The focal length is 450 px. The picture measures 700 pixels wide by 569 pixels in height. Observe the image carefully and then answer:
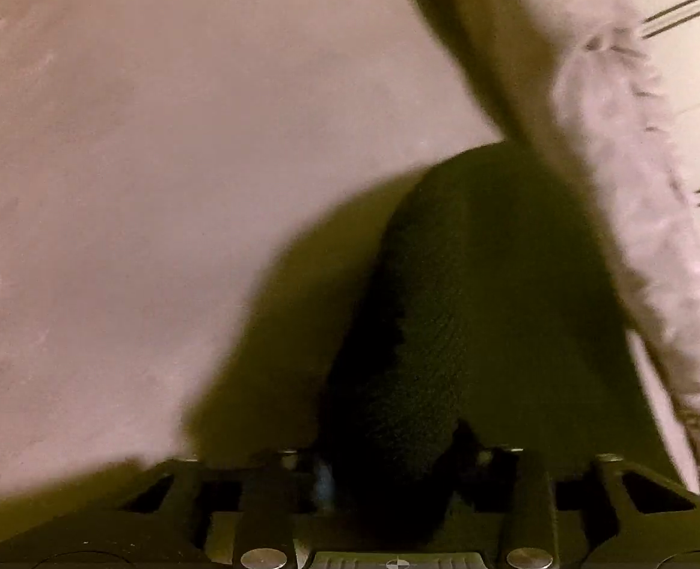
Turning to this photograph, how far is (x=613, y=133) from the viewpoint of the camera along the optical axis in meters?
0.387

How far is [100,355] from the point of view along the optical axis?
12.9 cm

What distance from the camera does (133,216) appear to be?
0.498ft

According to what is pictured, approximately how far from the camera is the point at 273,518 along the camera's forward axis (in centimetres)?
7.1

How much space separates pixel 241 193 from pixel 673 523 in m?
0.185

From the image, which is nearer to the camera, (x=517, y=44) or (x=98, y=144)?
(x=98, y=144)

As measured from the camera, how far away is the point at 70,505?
10.5 centimetres

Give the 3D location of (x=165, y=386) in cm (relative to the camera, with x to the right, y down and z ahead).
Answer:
(-6.2, 3.2, 14.0)

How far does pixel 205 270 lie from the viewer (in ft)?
0.542

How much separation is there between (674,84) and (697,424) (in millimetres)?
1635

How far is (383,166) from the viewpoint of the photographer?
0.853ft

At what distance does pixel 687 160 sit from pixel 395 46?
1.935 metres

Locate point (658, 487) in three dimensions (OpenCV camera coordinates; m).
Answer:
(0.063, 0.041, 0.071)

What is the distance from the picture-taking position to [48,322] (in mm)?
120

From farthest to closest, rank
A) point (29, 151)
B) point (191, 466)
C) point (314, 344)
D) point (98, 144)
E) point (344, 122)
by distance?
point (344, 122) > point (314, 344) > point (98, 144) > point (29, 151) > point (191, 466)

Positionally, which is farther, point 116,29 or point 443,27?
point 443,27

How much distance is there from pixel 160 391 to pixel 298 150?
0.441ft

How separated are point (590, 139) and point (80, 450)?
0.444 metres

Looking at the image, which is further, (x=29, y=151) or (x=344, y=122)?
(x=344, y=122)

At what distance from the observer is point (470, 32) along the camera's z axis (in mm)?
406

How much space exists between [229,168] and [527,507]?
0.170 meters

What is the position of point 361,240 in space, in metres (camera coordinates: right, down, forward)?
(0.006, -0.022, 0.225)

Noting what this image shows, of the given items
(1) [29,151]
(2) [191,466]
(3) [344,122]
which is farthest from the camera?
(3) [344,122]
